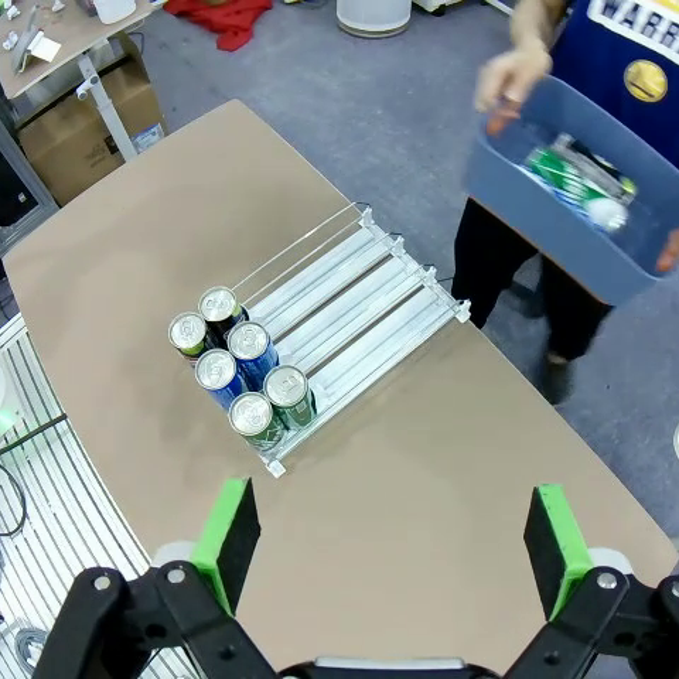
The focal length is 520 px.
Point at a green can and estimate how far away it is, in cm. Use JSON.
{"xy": [289, 392], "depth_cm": 59.1}
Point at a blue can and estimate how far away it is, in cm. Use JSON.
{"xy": [251, 345], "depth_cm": 61.0}
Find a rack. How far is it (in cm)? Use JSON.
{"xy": [348, 310], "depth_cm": 78.1}
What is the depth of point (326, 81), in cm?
216.5
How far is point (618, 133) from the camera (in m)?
0.639
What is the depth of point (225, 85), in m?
2.152
